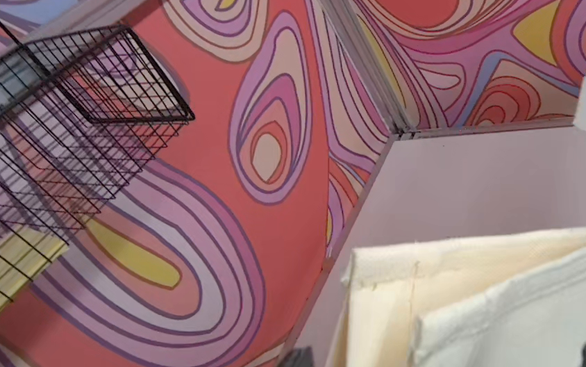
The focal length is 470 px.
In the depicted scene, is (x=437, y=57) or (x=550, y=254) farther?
(x=437, y=57)

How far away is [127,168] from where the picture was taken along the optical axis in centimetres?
61.1

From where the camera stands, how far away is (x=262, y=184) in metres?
0.74

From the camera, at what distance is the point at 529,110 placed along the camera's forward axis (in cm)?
75.3

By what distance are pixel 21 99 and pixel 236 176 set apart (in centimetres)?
27.0

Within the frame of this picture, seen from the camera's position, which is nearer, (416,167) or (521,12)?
(521,12)

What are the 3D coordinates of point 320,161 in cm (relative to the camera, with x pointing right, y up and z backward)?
(5.2, 3.5, -81.6)

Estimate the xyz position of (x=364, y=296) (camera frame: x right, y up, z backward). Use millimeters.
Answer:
(22, -30, -140)

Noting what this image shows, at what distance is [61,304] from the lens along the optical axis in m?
0.58

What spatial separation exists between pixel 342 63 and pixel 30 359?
21.82 inches

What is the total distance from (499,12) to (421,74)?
20.8 centimetres

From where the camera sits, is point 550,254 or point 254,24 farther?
point 254,24

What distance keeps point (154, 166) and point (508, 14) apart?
0.53m

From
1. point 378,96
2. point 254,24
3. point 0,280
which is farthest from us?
point 378,96

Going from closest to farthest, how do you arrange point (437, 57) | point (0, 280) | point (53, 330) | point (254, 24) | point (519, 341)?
point (519, 341)
point (0, 280)
point (53, 330)
point (254, 24)
point (437, 57)

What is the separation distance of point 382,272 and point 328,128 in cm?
69.9

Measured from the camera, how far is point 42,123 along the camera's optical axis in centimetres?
52.9

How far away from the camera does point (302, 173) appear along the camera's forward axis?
789 millimetres

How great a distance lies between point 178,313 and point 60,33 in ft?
1.05

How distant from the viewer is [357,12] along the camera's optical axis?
32.00 inches

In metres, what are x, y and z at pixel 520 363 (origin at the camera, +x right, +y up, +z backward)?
(0.077, -0.059, -0.153)

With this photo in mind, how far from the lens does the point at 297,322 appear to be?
0.76m

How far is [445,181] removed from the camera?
73.9 centimetres
